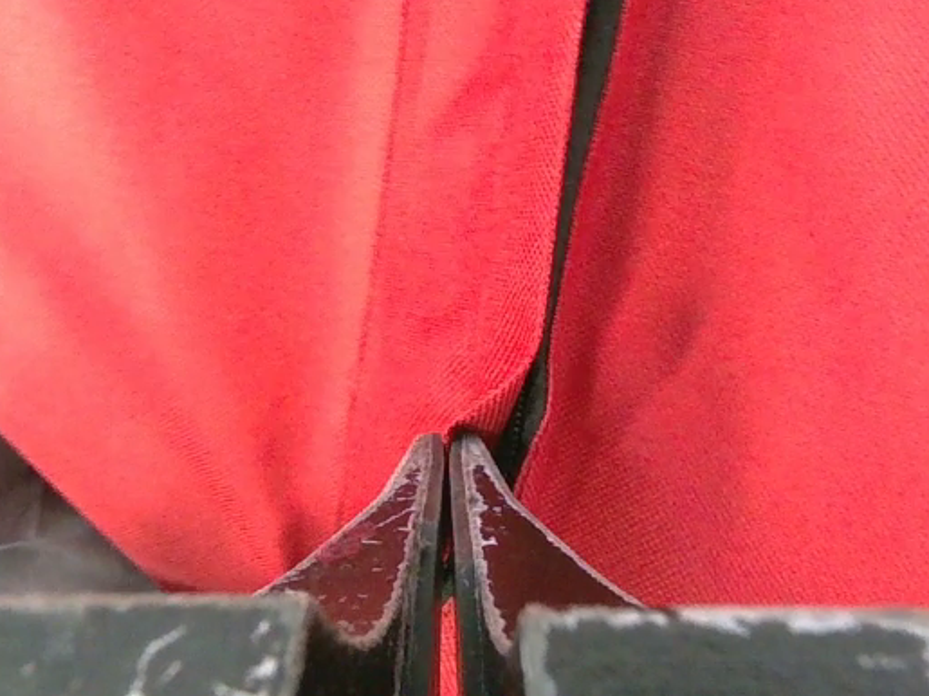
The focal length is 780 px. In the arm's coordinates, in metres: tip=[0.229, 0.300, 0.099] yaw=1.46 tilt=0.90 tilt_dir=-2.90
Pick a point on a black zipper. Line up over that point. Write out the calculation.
Black zipper: at (531, 397)
Going straight down, the gripper lands at: (502, 426)
Gap right in the picture ≈ 0.011 m
Gap up in the picture ≈ 0.008 m
Picture right, in the arm's axes = (cos(yaw), sin(yaw)) = (cos(1.46), sin(1.46)) = (0.111, 0.994)
Picture up, in the arm's axes = (-sin(yaw), cos(yaw)) = (-0.994, 0.111)
Move = gap right × picture right + gap up × picture up = 0.011 × (0.111, 0.994) + 0.008 × (-0.994, 0.111) = (-0.007, 0.012) m
Goal = tip + move = (0.229, 0.300) + (-0.007, 0.012) = (0.222, 0.312) m
Distance to move = √((-0.007)² + 0.012²) = 0.014 m
Lined up before the move (within 0.02 m)? 0.014 < 0.02, so yes
